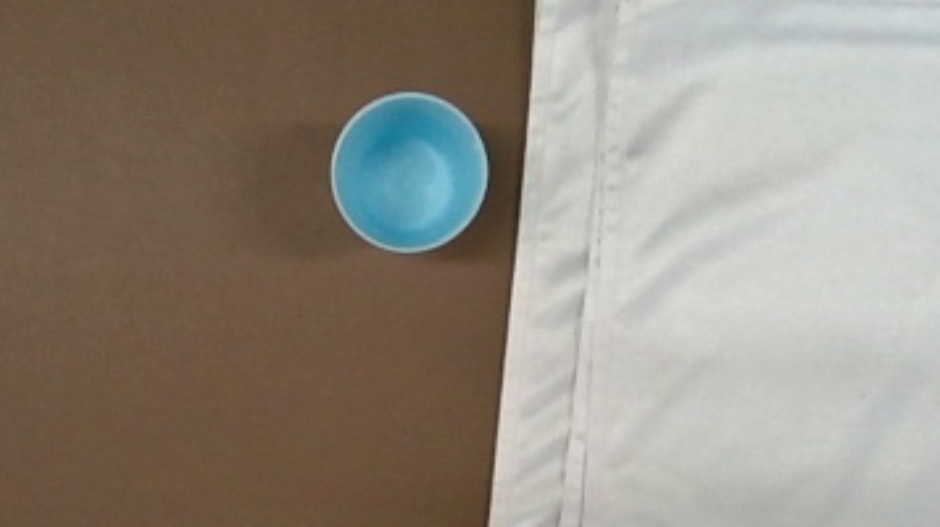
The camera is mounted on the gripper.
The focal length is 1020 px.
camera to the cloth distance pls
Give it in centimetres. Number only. 60.5
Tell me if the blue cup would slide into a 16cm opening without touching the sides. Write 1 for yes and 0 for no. 1
